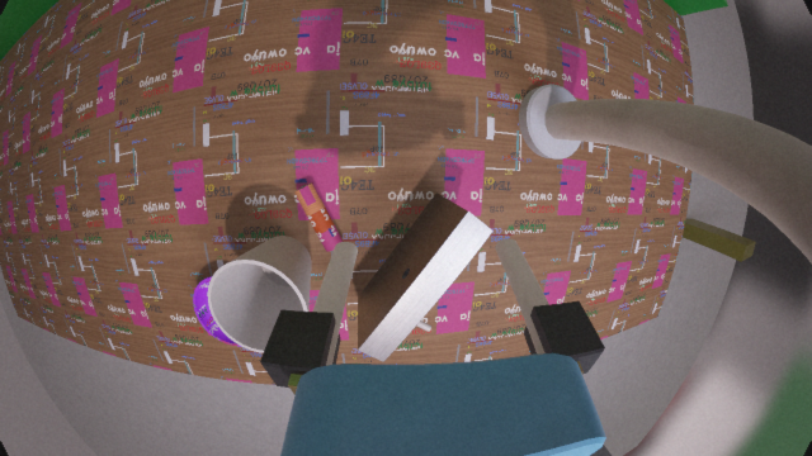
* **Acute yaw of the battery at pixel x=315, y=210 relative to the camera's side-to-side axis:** 66 deg
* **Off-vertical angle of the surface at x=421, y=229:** 0 deg
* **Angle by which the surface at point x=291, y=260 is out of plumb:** 7 deg
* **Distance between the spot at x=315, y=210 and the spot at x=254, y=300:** 112 mm
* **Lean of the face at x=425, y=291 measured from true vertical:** 90 deg
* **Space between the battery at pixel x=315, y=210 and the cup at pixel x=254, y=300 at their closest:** 20 mm
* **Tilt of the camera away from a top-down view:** 18 deg
